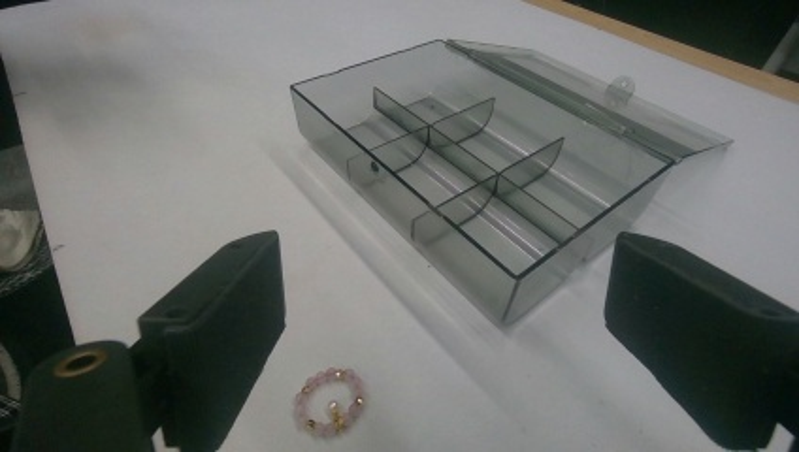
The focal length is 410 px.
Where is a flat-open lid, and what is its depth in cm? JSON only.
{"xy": [683, 136], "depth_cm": 29.6}
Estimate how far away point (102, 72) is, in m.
0.346
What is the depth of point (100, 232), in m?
0.223
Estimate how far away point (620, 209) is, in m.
0.190
